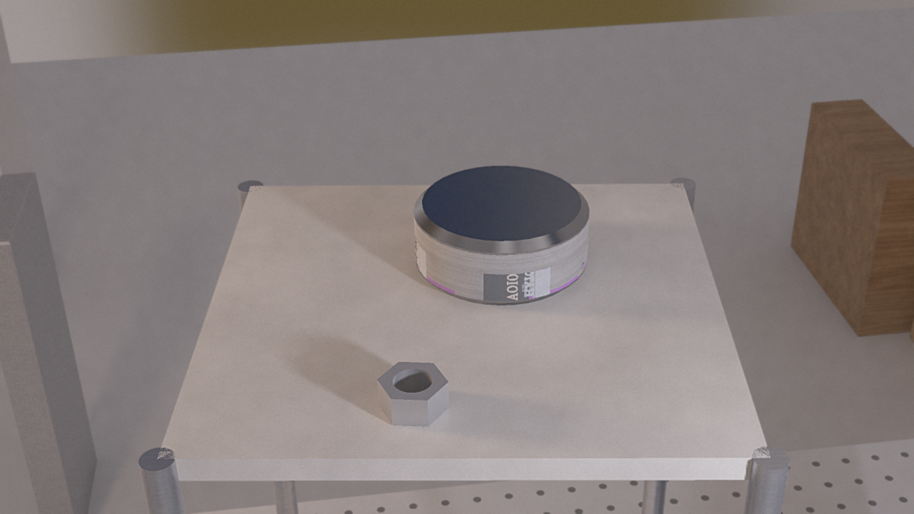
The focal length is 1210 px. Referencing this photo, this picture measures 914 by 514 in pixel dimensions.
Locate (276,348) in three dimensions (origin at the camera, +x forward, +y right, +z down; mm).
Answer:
(543, -81, 41)

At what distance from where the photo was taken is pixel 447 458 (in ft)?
1.564

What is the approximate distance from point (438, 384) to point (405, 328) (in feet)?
0.213

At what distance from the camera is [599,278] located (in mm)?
590

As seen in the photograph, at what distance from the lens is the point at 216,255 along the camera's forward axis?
3.624m

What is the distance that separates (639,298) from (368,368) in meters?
0.136

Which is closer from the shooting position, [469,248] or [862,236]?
[469,248]

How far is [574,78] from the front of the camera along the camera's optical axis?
4.751 meters

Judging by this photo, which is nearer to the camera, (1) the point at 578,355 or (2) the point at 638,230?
(1) the point at 578,355

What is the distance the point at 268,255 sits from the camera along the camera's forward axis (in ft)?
2.009

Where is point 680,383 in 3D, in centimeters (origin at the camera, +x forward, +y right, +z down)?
(51.6, 9.5, 5.4)

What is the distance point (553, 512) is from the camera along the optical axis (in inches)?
51.45

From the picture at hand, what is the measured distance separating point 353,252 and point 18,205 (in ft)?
6.142

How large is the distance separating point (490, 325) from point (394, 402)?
0.083 m

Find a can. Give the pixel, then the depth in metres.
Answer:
(501, 235), 0.557 metres

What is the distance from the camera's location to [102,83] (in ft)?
15.673

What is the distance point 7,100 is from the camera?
3.166m

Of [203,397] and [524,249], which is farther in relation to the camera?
[524,249]
